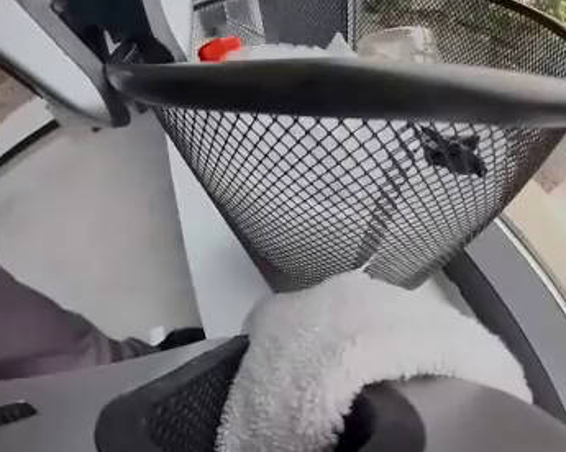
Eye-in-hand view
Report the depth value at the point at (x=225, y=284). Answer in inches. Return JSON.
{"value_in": 11.7}
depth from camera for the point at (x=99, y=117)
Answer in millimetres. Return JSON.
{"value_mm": 74}
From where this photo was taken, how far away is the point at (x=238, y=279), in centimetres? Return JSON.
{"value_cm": 30.2}
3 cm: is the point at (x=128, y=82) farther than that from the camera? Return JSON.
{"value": true}
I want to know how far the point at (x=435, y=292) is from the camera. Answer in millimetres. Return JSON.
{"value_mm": 277}
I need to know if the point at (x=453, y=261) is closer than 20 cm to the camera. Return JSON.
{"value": false}
